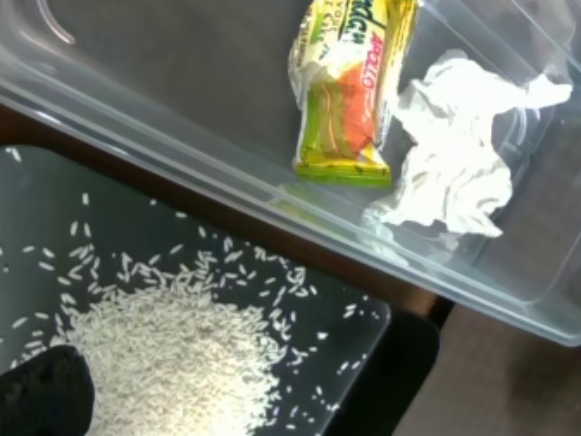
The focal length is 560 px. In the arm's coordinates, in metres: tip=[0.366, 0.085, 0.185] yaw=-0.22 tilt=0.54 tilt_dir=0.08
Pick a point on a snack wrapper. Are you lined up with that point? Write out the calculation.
Snack wrapper: pixel (361, 18)
Where the gripper would land: (134, 142)
Error right in the picture ≈ 0.094 m
Error up in the picture ≈ 0.053 m
Picture right, in the arm's axes = (cos(yaw), sin(yaw)) = (cos(-0.22), sin(-0.22)) = (0.976, -0.218)
Picture up, in the arm's axes = (-sin(yaw), cos(yaw)) = (0.218, 0.976)
Move = error right × picture right + error up × picture up = 0.094 × (0.976, -0.218) + 0.053 × (0.218, 0.976) = (0.103, 0.031) m
New position = tip + move = (0.366, 0.085) + (0.103, 0.031) = (0.469, 0.116) m
Length of the move = √(0.103² + 0.031²) = 0.108 m
Lined up (within 0.02 m)? 0.108 ≥ 0.02, so no
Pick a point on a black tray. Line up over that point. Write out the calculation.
Black tray: pixel (9, 200)
Where the gripper would land: (134, 142)
Error right in the picture ≈ -0.051 m
Error up in the picture ≈ -0.022 m
Picture right, in the arm's axes = (cos(yaw), sin(yaw)) = (cos(-0.22), sin(-0.22)) = (0.976, -0.218)
Picture up, in the arm's axes = (-sin(yaw), cos(yaw)) = (0.218, 0.976)
Move = error right × picture right + error up × picture up = -0.051 × (0.976, -0.218) + (-0.022) × (0.218, 0.976) = (-0.055, -0.010) m
New position = tip + move = (0.366, 0.085) + (-0.055, -0.010) = (0.311, 0.075) m
Length of the move = √((-0.055)² + (-0.010)²) = 0.056 m
Lined up before moving (within 0.02 m)? 0.056 ≥ 0.02, so no
